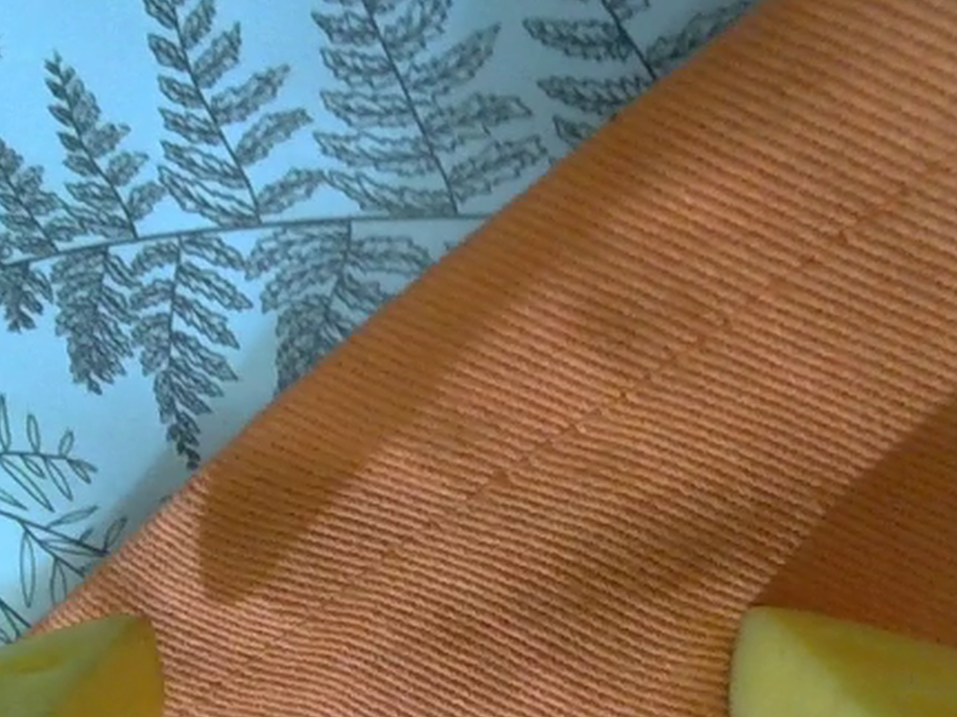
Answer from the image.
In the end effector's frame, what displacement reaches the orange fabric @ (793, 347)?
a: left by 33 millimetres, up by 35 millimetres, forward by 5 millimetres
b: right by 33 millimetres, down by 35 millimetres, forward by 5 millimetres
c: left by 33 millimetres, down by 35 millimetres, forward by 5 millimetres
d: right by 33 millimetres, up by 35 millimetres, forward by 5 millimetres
d
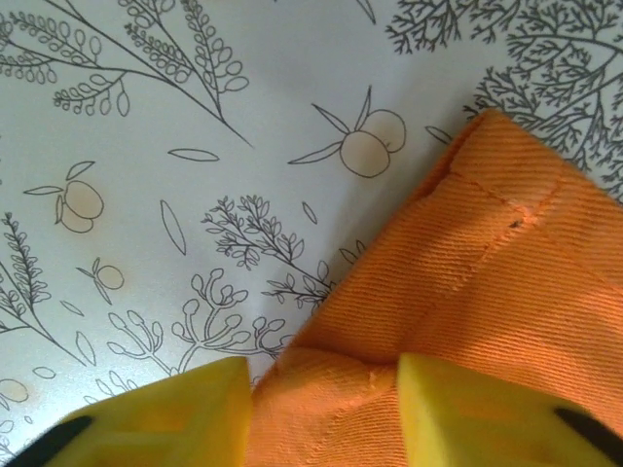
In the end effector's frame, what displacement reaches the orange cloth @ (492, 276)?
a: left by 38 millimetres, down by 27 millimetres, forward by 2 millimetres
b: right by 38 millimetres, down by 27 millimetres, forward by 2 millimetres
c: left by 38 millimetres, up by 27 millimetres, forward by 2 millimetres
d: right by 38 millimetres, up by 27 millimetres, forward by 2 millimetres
d
